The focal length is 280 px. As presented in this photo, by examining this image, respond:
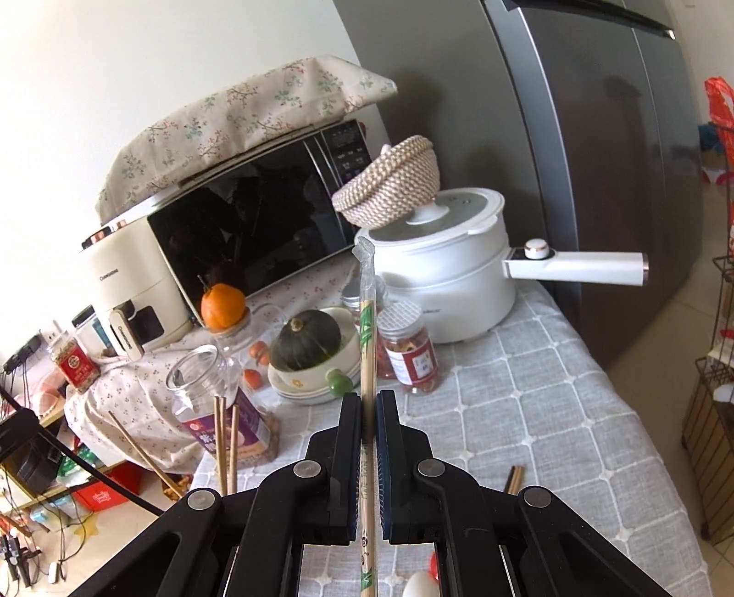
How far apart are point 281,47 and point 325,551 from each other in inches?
44.35

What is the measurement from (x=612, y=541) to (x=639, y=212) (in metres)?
0.66

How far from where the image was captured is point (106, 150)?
0.67 m

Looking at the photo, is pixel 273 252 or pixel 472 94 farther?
pixel 273 252

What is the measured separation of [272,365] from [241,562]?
0.47 meters

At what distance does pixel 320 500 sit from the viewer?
0.07 m

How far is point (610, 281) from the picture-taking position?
1.195ft

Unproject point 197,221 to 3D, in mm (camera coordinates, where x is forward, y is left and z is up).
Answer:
(564, 321, 165)

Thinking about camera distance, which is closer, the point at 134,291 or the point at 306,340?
the point at 306,340

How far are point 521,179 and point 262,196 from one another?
48.0 cm

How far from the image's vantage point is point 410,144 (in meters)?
0.43

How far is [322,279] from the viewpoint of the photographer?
73.7cm

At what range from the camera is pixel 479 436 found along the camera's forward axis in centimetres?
36.0

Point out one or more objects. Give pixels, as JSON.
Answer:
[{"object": "clear wrapper", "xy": [367, 331]}]

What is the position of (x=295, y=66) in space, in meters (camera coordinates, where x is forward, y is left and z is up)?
(0.503, 0.137, 0.452)

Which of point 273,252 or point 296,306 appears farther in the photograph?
point 296,306

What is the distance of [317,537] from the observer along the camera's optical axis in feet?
0.21

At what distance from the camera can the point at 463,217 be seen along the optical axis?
450mm
